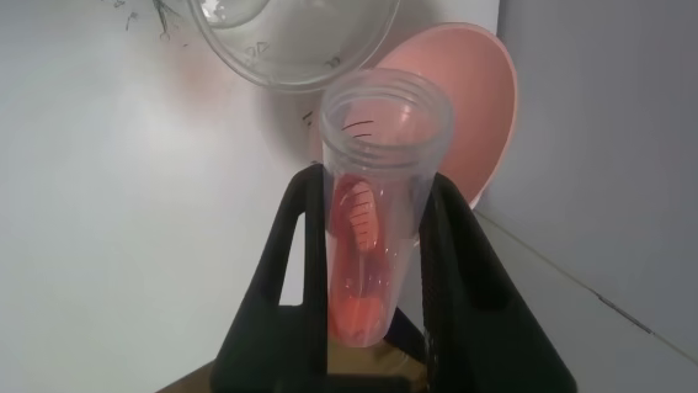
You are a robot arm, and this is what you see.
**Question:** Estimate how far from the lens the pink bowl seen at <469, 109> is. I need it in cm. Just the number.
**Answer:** 29.6

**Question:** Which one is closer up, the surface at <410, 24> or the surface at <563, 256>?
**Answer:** surface at <410, 24>

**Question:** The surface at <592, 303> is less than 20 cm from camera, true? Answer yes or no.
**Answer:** No.

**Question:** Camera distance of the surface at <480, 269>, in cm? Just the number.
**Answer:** 8.8

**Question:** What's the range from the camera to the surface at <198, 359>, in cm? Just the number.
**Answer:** 33.6

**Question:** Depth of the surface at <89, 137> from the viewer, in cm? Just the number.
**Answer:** 21.0

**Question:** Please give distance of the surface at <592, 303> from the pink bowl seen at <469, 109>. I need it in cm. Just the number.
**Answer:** 23.2

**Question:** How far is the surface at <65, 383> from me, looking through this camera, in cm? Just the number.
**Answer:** 27.8

